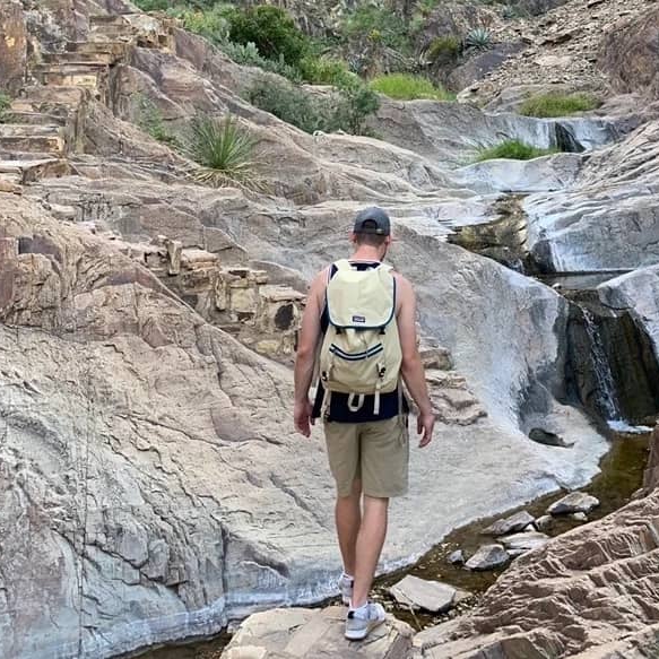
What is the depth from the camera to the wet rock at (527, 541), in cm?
646.5
